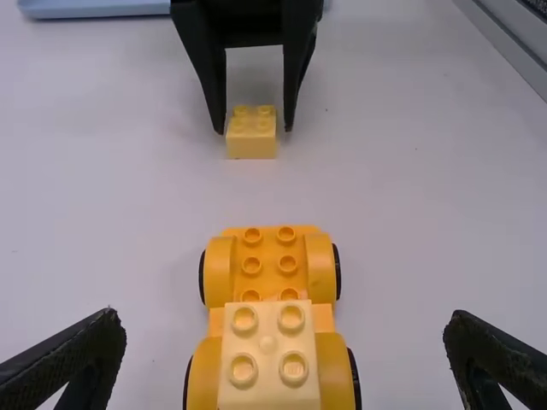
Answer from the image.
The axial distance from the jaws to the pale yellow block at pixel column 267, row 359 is 0.6cm.
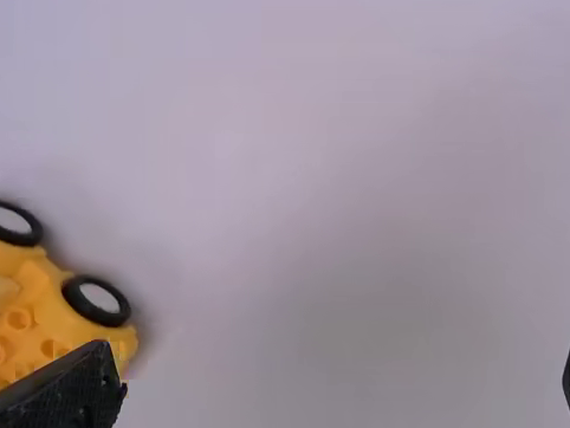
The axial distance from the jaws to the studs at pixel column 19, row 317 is 6.5cm.
